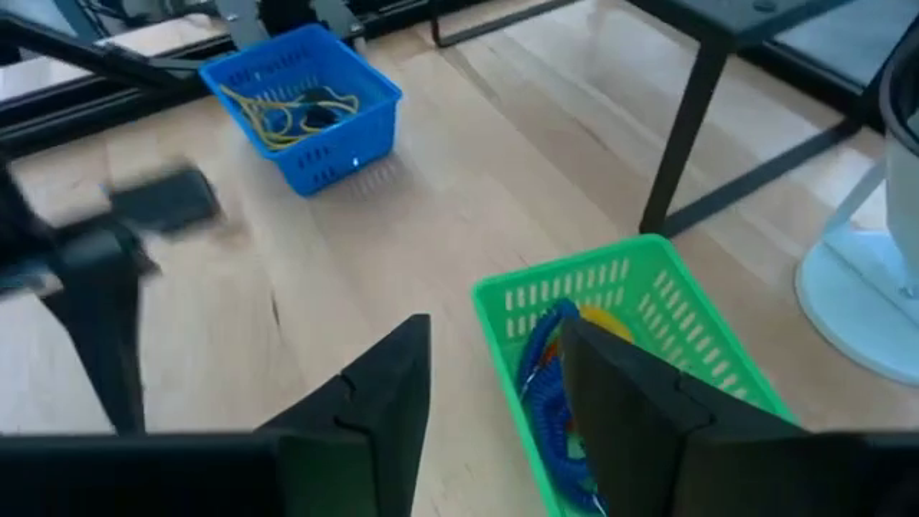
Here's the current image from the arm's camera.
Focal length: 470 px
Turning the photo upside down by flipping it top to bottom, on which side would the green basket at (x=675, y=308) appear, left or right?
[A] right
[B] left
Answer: [A] right
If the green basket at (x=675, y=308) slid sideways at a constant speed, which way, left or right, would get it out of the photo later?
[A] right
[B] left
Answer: [B] left
